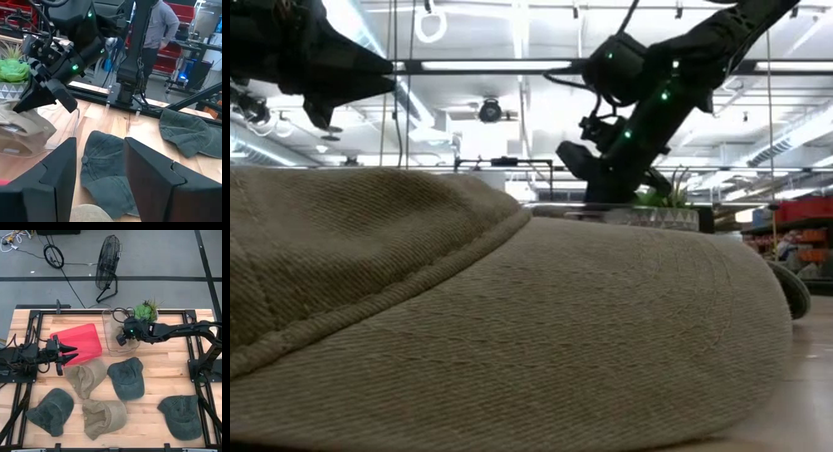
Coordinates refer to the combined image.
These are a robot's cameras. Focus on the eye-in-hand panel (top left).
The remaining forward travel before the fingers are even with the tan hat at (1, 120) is 21cm.
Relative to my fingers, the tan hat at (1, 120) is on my left.
